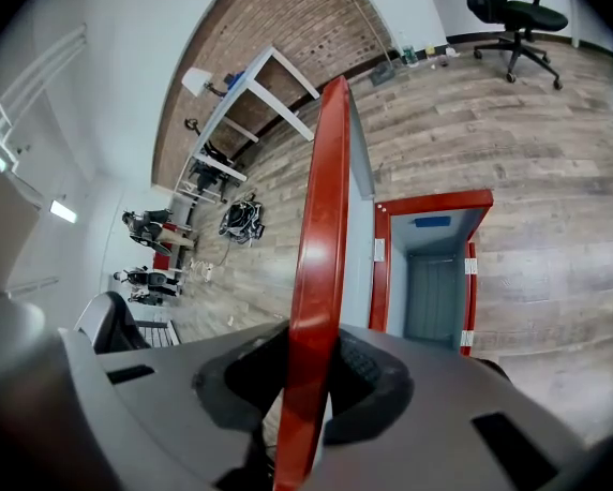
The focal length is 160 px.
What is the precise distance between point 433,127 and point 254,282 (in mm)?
1653

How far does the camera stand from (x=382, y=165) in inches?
31.98

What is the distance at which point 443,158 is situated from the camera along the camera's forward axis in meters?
0.596

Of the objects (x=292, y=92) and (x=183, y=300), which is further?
(x=183, y=300)

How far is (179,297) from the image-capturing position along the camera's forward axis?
10.740 ft

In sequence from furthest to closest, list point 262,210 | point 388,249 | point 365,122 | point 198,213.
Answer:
point 198,213 > point 262,210 > point 365,122 > point 388,249

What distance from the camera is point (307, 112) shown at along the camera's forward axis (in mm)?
1468

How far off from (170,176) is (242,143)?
2419mm

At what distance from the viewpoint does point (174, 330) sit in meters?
3.155

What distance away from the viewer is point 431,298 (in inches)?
20.28

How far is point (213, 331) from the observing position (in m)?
1.689

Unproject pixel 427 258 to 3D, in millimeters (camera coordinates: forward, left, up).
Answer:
(559, -480, -55)

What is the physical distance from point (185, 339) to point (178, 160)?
358.0 centimetres

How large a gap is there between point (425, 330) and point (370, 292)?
20.44 inches

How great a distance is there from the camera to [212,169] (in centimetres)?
191.0

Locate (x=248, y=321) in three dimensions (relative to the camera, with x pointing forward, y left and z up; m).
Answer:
(1.281, 0.501, -0.650)

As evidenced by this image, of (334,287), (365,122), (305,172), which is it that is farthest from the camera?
(305,172)

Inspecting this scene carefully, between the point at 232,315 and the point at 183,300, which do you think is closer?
the point at 232,315

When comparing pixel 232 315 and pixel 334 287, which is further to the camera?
pixel 232 315

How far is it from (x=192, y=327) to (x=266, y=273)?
2293 millimetres

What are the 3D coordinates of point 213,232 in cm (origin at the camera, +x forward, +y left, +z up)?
(234.7, 145.7, 20.8)

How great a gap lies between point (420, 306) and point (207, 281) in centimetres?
245.5

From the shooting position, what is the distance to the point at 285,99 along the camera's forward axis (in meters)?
1.496
